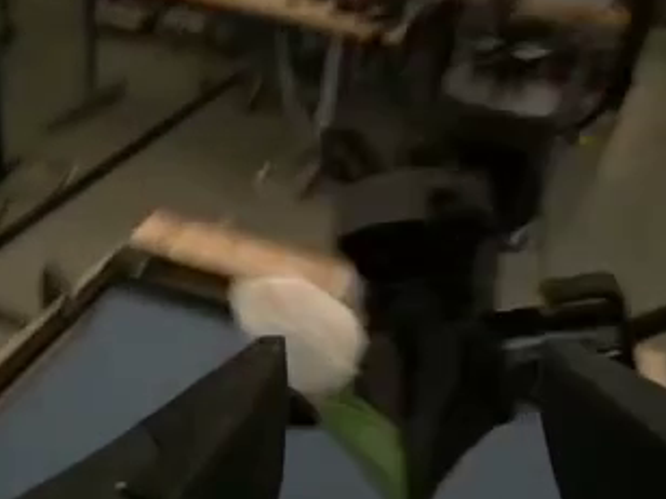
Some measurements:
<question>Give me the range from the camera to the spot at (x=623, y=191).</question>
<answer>3.54m</answer>
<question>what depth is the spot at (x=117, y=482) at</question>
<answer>0.06m</answer>
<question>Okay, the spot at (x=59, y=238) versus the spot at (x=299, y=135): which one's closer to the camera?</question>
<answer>The spot at (x=59, y=238)</answer>
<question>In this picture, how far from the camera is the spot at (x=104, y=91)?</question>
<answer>3.76m</answer>
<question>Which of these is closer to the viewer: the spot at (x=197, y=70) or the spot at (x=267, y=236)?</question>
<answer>The spot at (x=267, y=236)</answer>
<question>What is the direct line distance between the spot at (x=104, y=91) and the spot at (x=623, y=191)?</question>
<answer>2.76m</answer>
